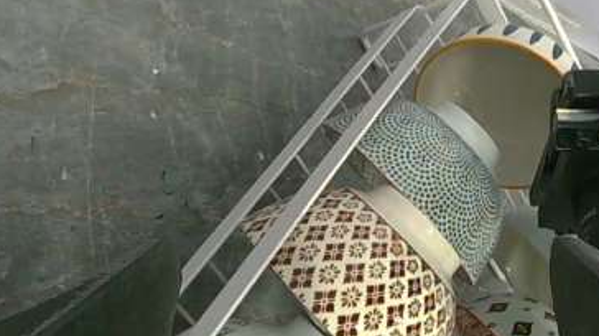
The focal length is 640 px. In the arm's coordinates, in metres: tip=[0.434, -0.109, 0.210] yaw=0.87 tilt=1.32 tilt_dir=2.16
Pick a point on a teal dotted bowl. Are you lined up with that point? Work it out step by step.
Teal dotted bowl: pixel (435, 158)
Spot straight below the gripper: (29, 308)
Gap right in the picture ≈ 0.120 m
Gap up in the picture ≈ 0.067 m
Picture right, in the arm's axes = (cos(yaw), sin(yaw)) = (cos(0.87), sin(0.87)) = (0.645, 0.764)
Picture up, in the arm's axes = (-sin(yaw), cos(yaw)) = (-0.764, 0.645)
Move = gap right × picture right + gap up × picture up = 0.120 × (0.645, 0.764) + 0.067 × (-0.764, 0.645) = (0.026, 0.135) m
Target = tip + move = (0.434, -0.109) + (0.026, 0.135) = (0.460, 0.026) m
Distance to move = √(0.026² + 0.135²) = 0.137 m
Lined up (within 0.02 m)? 0.137 ≥ 0.02, so no
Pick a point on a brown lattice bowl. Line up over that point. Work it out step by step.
Brown lattice bowl: pixel (361, 282)
Spot straight below the gripper: (29, 308)
Gap right in the picture ≈ 0.074 m
Gap up in the picture ≈ 0.006 m
Picture right, in the arm's axes = (cos(yaw), sin(yaw)) = (cos(0.87), sin(0.87)) = (0.645, 0.764)
Picture up, in the arm's axes = (-sin(yaw), cos(yaw)) = (-0.764, 0.645)
Move = gap right × picture right + gap up × picture up = 0.074 × (0.645, 0.764) + 0.006 × (-0.764, 0.645) = (0.043, 0.060) m
Target = tip + move = (0.434, -0.109) + (0.043, 0.060) = (0.477, -0.049) m
Distance to move = √(0.043² + 0.060²) = 0.074 m
Already lined up (within 0.02 m)? 0.074 ≥ 0.02, so no
